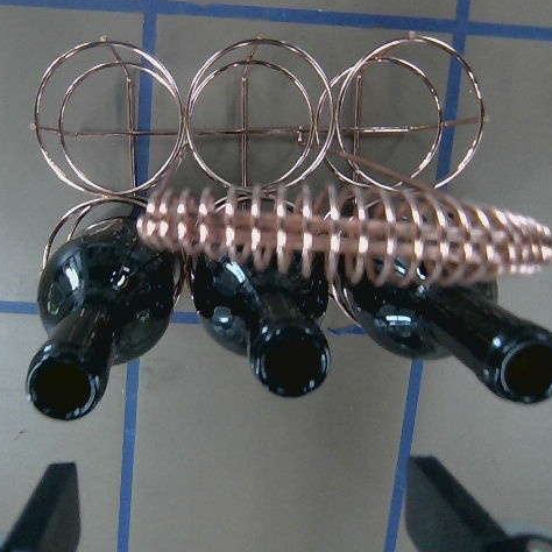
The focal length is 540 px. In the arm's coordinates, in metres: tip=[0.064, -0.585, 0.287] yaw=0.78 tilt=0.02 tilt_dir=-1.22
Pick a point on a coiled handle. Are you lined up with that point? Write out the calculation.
Coiled handle: at (346, 231)
Going straight down, the gripper lands at: (217, 304)
Gap right in the picture: about 0.031 m
Gap up in the picture: about 0.071 m
Picture right, in the arm's axes = (cos(yaw), sin(yaw)) = (cos(0.78), sin(0.78)) = (0.711, 0.703)
Picture up, in the arm's axes = (-sin(yaw), cos(yaw)) = (-0.703, 0.711)
Move = gap right * picture right + gap up * picture up = 0.031 * (0.711, 0.703) + 0.071 * (-0.703, 0.711) = (-0.028, 0.072) m
New position = tip + move = (0.064, -0.585) + (-0.028, 0.072) = (0.036, -0.513) m
Length of the move = sqrt((-0.028)^2 + 0.072^2) = 0.077 m
Lined up (within 0.02 m)? 0.077 >= 0.02, so no
